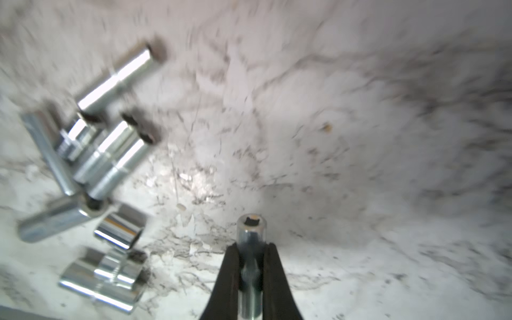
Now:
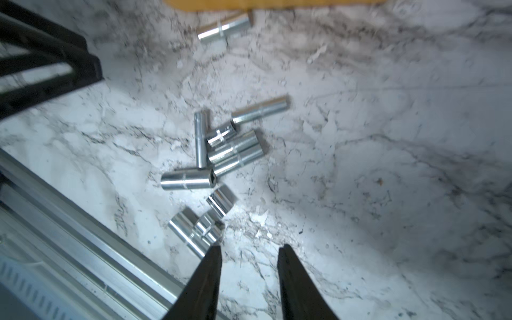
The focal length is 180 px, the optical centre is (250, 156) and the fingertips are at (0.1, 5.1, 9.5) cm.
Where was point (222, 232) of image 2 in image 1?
[145, 263]
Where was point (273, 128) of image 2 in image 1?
[156, 98]
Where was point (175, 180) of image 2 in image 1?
[35, 226]
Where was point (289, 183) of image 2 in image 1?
[207, 171]
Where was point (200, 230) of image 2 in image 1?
[103, 277]
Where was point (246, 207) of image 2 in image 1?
[164, 222]
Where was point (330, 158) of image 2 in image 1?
[251, 116]
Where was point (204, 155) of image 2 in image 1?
[69, 175]
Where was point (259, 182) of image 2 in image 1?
[167, 184]
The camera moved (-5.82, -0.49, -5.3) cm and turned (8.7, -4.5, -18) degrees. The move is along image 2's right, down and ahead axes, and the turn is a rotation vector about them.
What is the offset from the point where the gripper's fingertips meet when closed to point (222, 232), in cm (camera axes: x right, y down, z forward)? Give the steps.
Same point in image 1: (145, 263)
Lens distortion: small
With the camera's turn undone = (145, 263) rotated by (-8.7, 4.5, 18) degrees = (122, 258)
Disparity in x = 122 - 222 = -100 px
Pixels from centre = 122 - 250 = -128 px
Depth = (focal length · move right - pixels from centre · move ahead) / disparity = (180 · (-5.82) - (-128) · (-5.3)) / (-100) = (-1047.6 - 678.4) / (-100) = -1726 / (-100) = 17.3 cm
Right of the camera ≈ -2.7 cm
Down from the camera ≈ 6.9 cm
Offset = (right, down, depth) - fingertips = (-2.7, 6.9, 17.3) - (0.1, 5.1, 9.5) = (-2.8, 1.8, 7.8) cm
Between the fingers? no
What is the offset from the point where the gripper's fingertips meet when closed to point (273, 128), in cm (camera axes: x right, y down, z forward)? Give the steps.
Same point in image 1: (156, 98)
Lens distortion: small
With the camera's turn undone = (156, 98) rotated by (-8.7, 4.5, 18) degrees = (193, 106)
Disparity in x = 193 - 273 = -80 px
Pixels from centre = 193 - 250 = -57 px
Depth = (focal length · move right - pixels from centre · move ahead) / disparity = (180 · (-5.82) - (-57) · (-5.3)) / (-80) = (-1047.6 - 302.1) / (-80) = -1349.7 / (-80) = 16.9 cm
Right of the camera = (x - centre x) · depth / focal length = (273 - 250) · 16.9 / 180 = 2.2 cm
Down from the camera = (y - centre y) · depth / focal length = (128 - 156) · 16.9 / 180 = -2.6 cm
Offset = (right, down, depth) - fingertips = (2.2, -2.6, 16.9) - (0.1, 5.1, 9.5) = (2.1, -7.7, 7.4) cm
Between the fingers? no
